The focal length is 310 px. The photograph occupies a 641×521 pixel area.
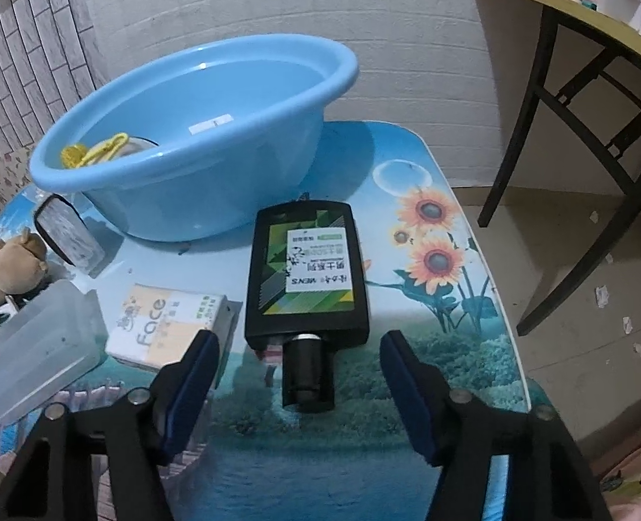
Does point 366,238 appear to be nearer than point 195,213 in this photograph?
No

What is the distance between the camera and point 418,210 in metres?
0.217

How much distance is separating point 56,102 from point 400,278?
102.9cm

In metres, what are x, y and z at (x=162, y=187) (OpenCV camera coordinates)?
(-0.081, -0.037, 0.141)

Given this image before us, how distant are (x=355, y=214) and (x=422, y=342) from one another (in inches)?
4.03

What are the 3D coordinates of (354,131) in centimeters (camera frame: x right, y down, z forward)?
(3.5, -12.8, 28.9)

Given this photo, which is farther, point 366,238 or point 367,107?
point 367,107

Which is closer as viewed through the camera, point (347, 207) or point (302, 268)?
point (302, 268)

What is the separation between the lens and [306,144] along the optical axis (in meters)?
0.185

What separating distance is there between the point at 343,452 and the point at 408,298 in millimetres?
93

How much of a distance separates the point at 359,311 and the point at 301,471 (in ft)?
0.268

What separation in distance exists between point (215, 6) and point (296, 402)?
74.0cm

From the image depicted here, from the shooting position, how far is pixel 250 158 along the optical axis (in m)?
0.150

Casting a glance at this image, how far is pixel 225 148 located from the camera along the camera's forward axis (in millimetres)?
114

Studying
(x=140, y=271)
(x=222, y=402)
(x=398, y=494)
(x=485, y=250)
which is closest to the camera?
(x=398, y=494)

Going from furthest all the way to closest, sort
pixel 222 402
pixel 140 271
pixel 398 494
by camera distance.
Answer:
pixel 140 271 → pixel 222 402 → pixel 398 494

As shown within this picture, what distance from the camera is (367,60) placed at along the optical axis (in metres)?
0.609

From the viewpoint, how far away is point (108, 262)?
0.653 feet

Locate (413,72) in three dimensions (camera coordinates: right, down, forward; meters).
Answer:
(0.234, -0.453, 0.629)

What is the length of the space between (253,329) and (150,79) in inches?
11.31

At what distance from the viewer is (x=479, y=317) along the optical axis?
0.531ft

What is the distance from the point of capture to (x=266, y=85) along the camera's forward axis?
268 mm

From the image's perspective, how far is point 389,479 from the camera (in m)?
0.113
